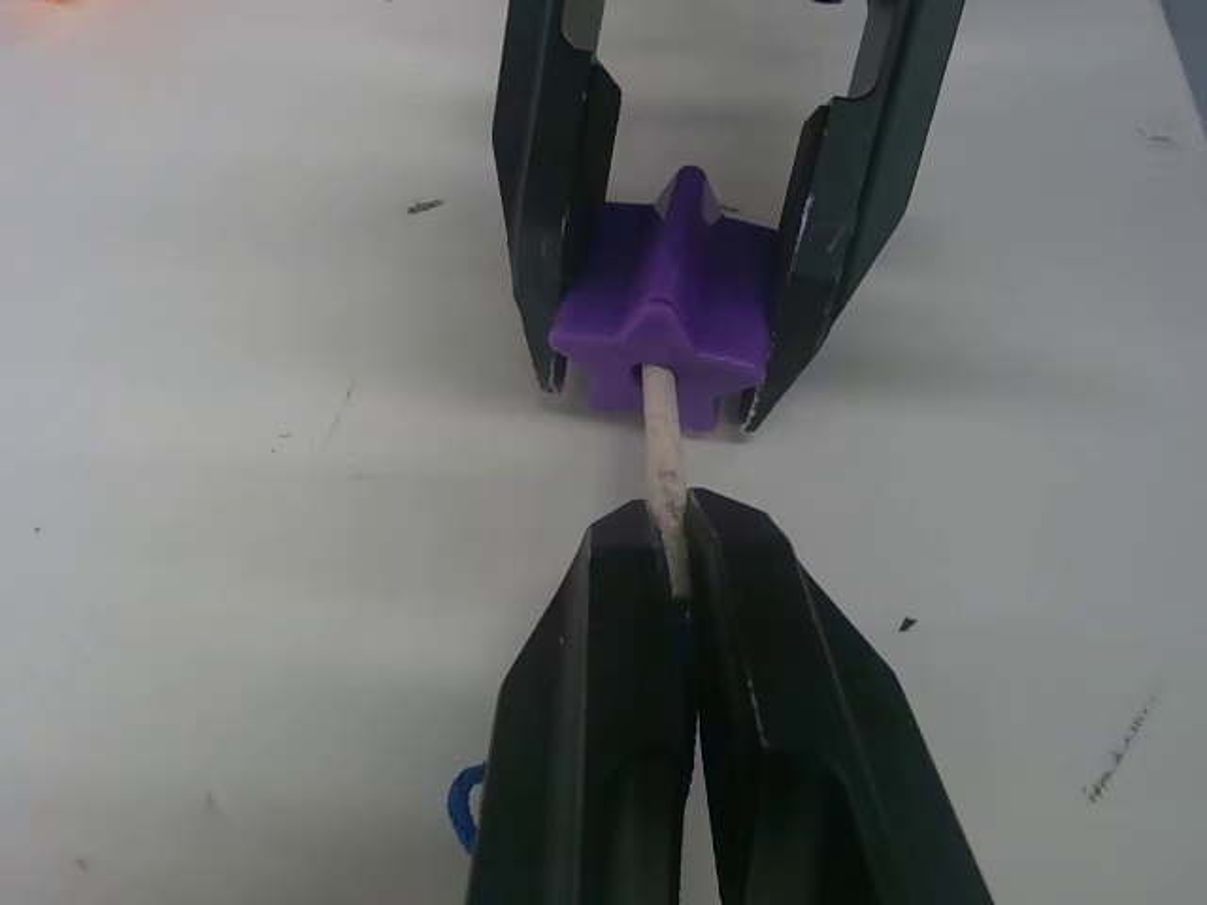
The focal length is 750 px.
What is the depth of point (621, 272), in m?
0.115
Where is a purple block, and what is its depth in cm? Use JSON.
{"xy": [670, 312], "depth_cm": 10.6}
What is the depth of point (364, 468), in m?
0.128
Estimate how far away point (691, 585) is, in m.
0.085
